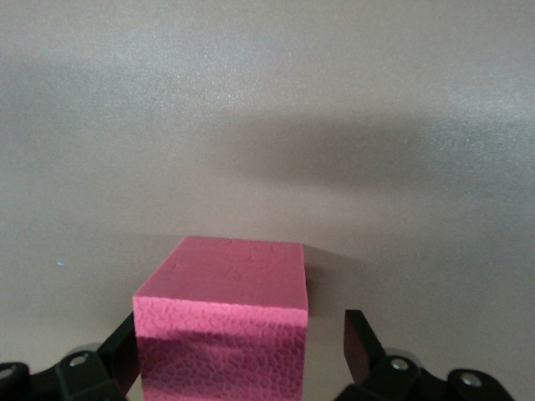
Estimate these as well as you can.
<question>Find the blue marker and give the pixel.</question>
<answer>I'd need a view that shows the blue marker, and this one doesn't.</answer>
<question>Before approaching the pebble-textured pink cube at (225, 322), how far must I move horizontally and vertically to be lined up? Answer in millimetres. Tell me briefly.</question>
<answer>5 mm left and 26 mm up in the gripper's frame.</answer>
